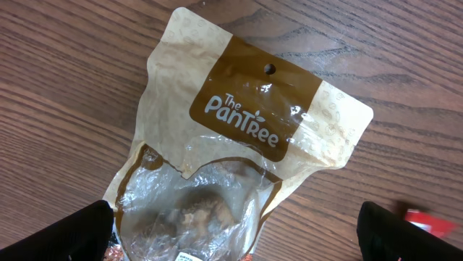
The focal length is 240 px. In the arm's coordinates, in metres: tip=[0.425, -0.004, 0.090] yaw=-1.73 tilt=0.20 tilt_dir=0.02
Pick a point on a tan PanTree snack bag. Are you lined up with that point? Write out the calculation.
Tan PanTree snack bag: at (247, 124)
Spot straight below the gripper: (234, 155)
Gap right in the picture ≈ 0.009 m
Gap up in the picture ≈ 0.022 m
Picture right, in the arm's axes = (cos(yaw), sin(yaw)) = (cos(-1.73), sin(-1.73)) = (-0.159, -0.987)
Picture up, in the arm's axes = (-sin(yaw), cos(yaw)) = (0.987, -0.159)
Move = gap right × picture right + gap up × picture up = 0.009 × (-0.159, -0.987) + 0.022 × (0.987, -0.159) = (0.020, -0.012) m
New position = tip + move = (0.425, -0.004) + (0.020, -0.012) = (0.445, -0.016) m
Length of the move = √(0.020² + (-0.012)²) = 0.023 m
Lined up (within 0.02 m)? 0.023 ≥ 0.02, so no
